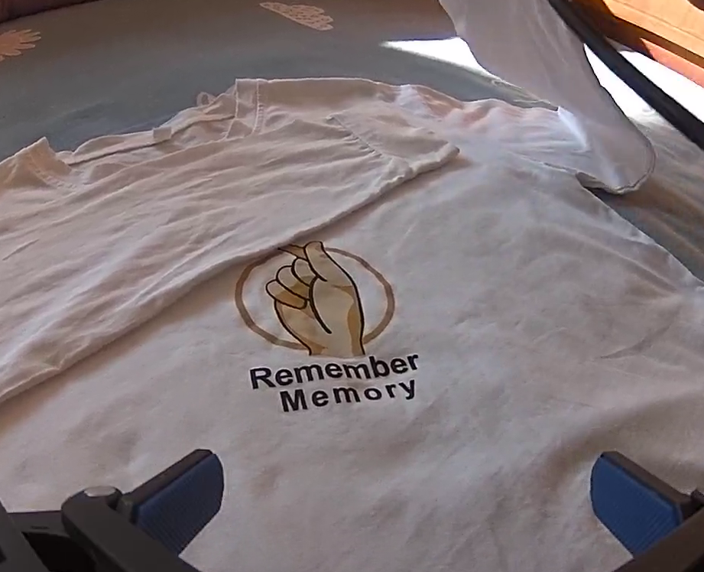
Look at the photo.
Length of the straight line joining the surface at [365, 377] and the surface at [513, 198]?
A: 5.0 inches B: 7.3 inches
B
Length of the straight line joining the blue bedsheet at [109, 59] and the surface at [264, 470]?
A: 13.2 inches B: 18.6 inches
B
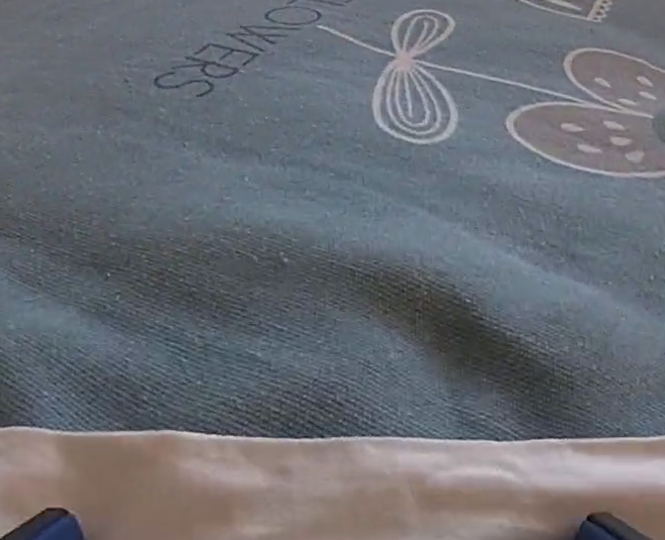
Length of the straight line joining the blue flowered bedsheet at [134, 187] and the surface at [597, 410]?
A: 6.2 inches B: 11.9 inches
A
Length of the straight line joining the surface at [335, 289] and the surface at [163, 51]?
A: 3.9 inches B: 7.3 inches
B
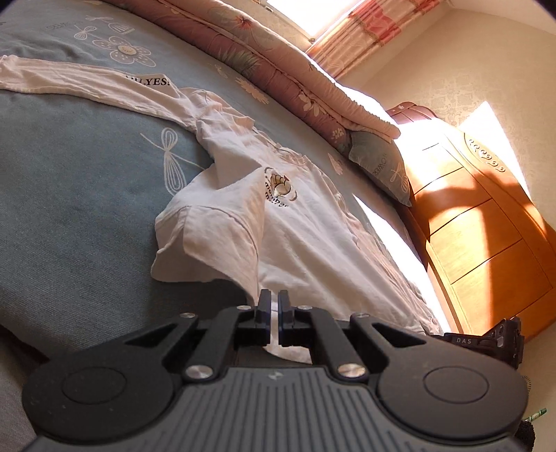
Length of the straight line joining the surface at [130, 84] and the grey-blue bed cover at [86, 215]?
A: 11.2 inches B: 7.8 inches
A
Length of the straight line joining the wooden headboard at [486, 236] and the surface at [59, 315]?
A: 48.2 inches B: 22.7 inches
A
